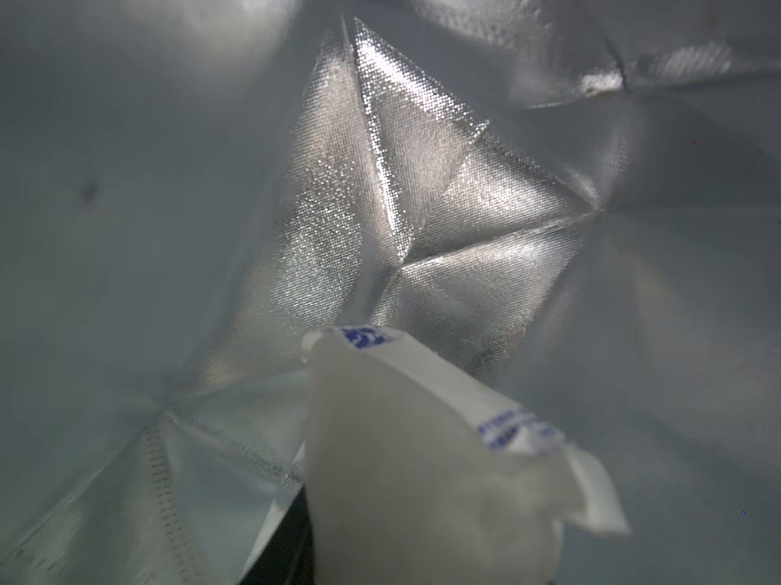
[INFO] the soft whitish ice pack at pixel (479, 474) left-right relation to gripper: right
